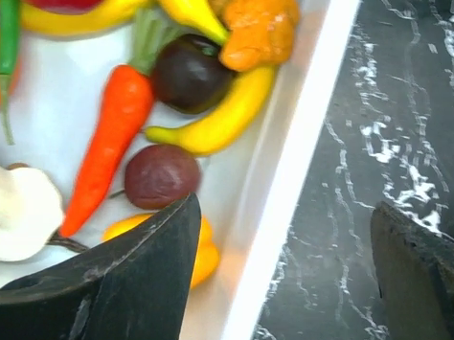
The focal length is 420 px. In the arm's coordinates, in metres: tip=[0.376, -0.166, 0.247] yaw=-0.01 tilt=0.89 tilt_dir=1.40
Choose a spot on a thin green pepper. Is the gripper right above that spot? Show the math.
Thin green pepper: at (10, 5)
Where the gripper would land: (241, 179)
Offset right in the image: about -0.172 m
Offset up in the image: about 0.130 m
Image right, in the arm's axes = (cos(yaw), sin(yaw)) = (cos(-0.01), sin(-0.01)) = (1.000, -0.010)
Image up, in the arm's axes = (-sin(yaw), cos(yaw)) = (0.010, 1.000)
Move = offset right * image right + offset up * image up = -0.172 * (1.000, -0.010) + 0.130 * (0.010, 1.000) = (-0.171, 0.132) m
Goal = tip + move = (0.376, -0.166) + (-0.171, 0.132) = (0.205, -0.034) m
Length of the move = sqrt((-0.171)^2 + 0.132^2) = 0.216 m
Lined up (within 0.02 m)? 0.216 >= 0.02, so no
